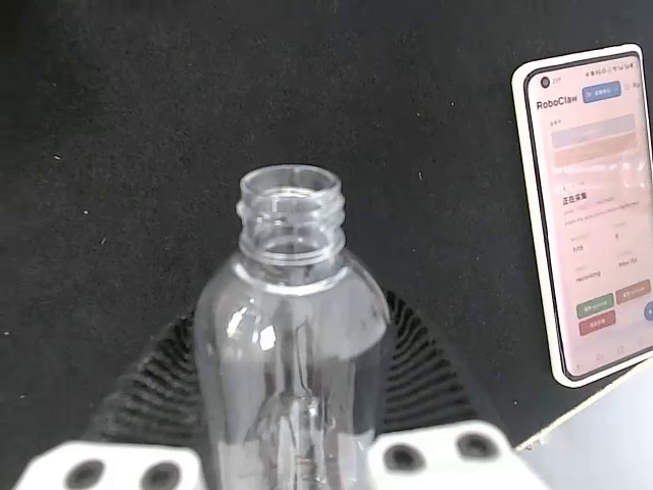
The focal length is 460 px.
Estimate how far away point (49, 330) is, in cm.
17.6
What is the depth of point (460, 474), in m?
0.07
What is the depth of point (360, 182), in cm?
20.1
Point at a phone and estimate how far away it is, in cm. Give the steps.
Position in the image: (598, 210)
Opposite edges: (575, 53), (614, 371)
Span in the image = √((614 − 575)² + (371 − 53)²) = 320 px
Real span ≈ 16.5 cm
Distance from the camera = focal length × real span / span in the image = 460 × 16.5 / 320 = 23.7 cm
